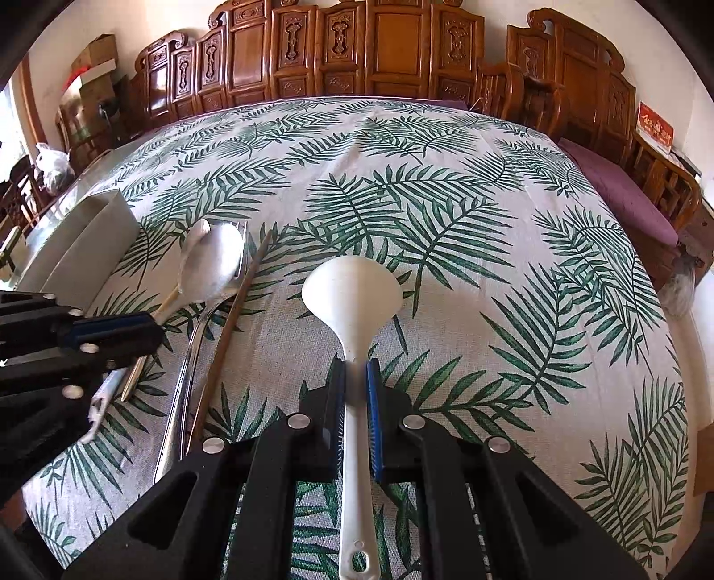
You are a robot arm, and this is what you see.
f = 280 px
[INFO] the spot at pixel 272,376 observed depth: 5.1 inches.
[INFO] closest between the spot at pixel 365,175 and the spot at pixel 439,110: The spot at pixel 365,175.
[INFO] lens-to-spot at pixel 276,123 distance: 14.7 inches.
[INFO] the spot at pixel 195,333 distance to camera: 5.7 inches.
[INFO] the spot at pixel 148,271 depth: 7.0 inches.
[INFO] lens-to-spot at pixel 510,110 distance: 17.1 inches.
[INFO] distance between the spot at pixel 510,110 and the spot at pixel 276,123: 19.8 inches.
